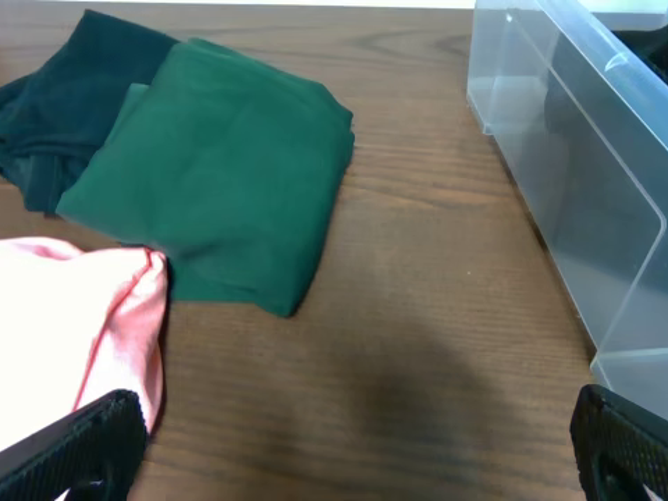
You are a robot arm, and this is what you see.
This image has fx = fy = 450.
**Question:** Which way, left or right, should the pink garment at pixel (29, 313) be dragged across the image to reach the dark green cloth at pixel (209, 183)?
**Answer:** right

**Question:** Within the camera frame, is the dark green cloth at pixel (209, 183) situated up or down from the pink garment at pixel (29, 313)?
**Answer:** up

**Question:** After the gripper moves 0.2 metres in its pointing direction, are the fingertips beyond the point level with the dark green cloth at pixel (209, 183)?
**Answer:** yep

